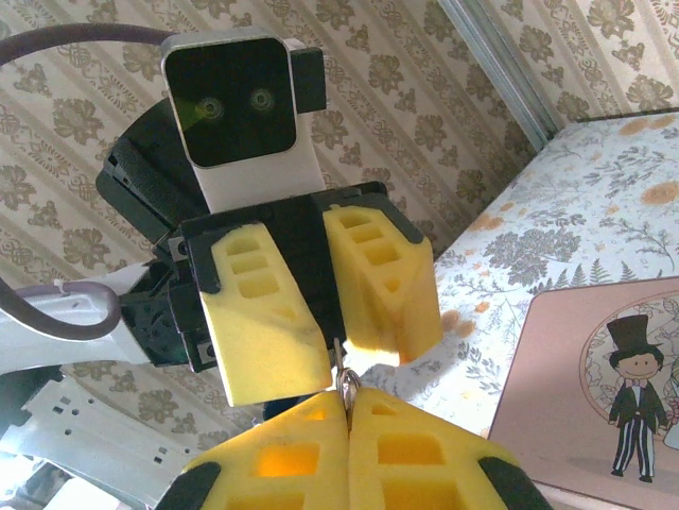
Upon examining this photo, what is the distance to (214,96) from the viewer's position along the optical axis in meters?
0.147

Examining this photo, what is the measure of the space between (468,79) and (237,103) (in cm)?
73.9

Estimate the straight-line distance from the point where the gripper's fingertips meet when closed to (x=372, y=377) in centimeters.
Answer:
56.1

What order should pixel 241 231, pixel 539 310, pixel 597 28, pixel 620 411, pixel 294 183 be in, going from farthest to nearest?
pixel 597 28
pixel 539 310
pixel 620 411
pixel 294 183
pixel 241 231

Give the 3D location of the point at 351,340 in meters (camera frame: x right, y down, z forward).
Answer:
(0.003, 0.032, 0.157)

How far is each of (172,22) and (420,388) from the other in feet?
2.132

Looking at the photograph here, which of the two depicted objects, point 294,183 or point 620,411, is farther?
point 620,411

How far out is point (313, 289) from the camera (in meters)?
0.175

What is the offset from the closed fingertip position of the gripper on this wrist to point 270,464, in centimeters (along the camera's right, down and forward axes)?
(-1.3, 0.0, -2.4)

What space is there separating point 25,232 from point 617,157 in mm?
899

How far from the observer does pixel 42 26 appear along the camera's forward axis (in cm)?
59.3

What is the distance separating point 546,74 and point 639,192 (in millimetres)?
324

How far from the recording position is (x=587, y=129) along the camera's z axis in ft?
2.311

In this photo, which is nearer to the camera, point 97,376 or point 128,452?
point 128,452

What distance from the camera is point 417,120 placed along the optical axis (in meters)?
0.768

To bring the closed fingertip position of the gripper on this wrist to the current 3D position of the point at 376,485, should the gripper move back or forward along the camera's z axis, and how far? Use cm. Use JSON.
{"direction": "back", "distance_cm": 3.7}

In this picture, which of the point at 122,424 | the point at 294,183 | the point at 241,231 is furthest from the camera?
the point at 122,424

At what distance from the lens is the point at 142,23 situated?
2.037 ft

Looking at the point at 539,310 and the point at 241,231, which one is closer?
the point at 241,231

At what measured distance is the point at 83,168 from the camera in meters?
0.640

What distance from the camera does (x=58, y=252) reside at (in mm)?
655

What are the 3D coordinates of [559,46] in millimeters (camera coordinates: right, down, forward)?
(353, -338, 666)

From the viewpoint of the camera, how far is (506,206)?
27.91 inches

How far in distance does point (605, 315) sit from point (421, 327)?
29.4cm

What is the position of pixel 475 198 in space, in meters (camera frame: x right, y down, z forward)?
(0.268, -0.114, 0.833)

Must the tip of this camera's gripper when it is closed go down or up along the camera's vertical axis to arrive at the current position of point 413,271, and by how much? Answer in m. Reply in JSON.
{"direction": "up", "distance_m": 0.031}

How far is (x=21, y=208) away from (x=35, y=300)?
0.428m
